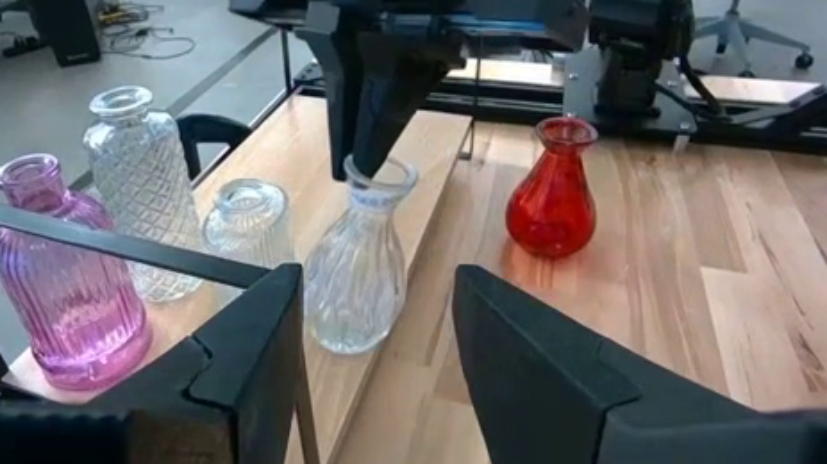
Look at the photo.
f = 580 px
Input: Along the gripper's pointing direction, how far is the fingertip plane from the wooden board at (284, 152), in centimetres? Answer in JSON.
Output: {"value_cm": 41.9}
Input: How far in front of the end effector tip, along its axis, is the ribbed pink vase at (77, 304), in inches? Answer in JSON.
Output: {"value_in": 6.6}
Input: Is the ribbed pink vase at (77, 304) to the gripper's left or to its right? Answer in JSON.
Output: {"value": "left"}
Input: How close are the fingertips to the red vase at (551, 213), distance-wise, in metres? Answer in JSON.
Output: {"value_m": 0.366}
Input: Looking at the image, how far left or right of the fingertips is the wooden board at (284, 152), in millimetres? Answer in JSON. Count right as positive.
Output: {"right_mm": -57}
